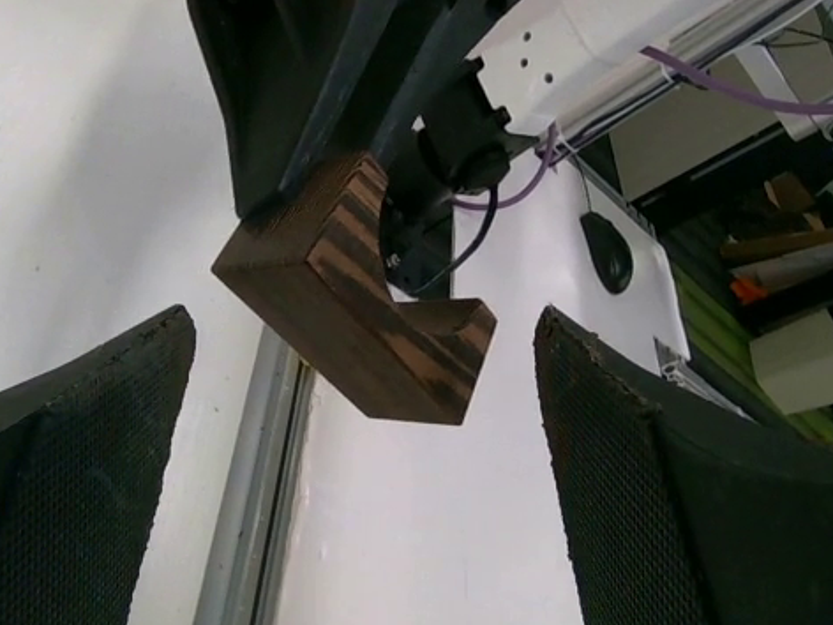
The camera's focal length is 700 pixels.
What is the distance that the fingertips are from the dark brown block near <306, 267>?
roughly 0.028 m
